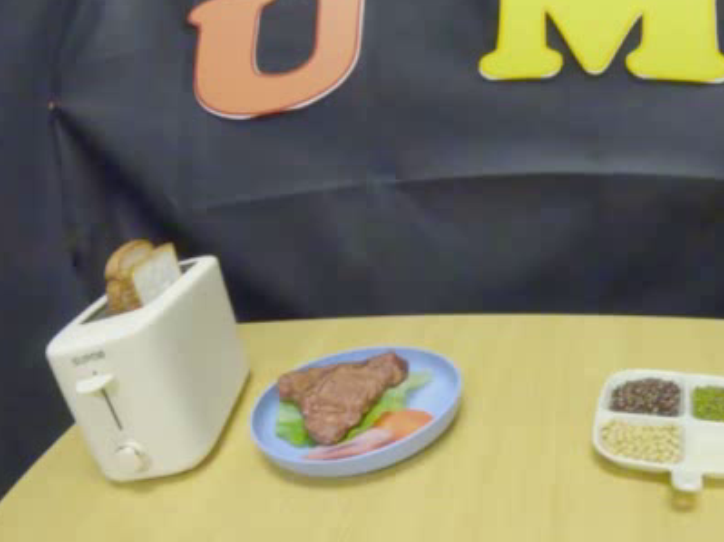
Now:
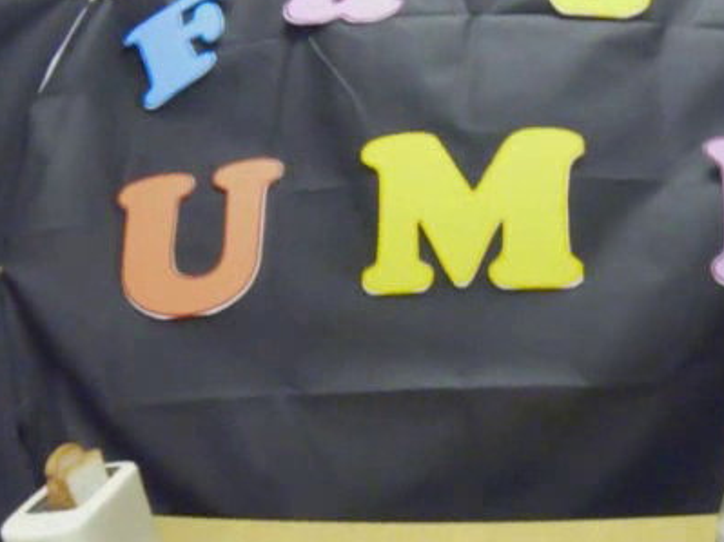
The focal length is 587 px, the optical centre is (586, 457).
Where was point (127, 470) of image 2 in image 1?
[205, 264]
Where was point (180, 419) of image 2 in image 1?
[263, 219]
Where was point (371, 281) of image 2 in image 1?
[489, 67]
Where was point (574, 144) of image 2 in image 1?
out of view
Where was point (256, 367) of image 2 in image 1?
[354, 160]
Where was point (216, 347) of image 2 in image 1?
[306, 140]
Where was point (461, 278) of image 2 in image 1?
[595, 65]
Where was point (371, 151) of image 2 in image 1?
out of view
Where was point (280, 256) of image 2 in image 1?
[382, 47]
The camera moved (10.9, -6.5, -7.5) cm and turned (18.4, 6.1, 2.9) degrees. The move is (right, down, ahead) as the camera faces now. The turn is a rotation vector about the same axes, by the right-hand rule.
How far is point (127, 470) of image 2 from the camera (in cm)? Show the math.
In image 1: (205, 264)
Lens distortion: too large to triangulate
Depth ≈ 52.9 cm
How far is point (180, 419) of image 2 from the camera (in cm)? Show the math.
In image 1: (263, 219)
Lens distortion: too large to triangulate
Depth ≈ 83.2 cm
